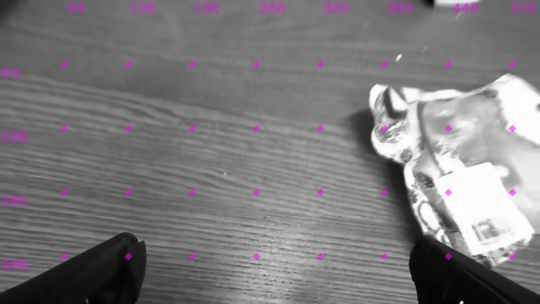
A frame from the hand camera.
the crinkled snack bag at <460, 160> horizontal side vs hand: right
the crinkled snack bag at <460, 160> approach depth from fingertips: 9 cm
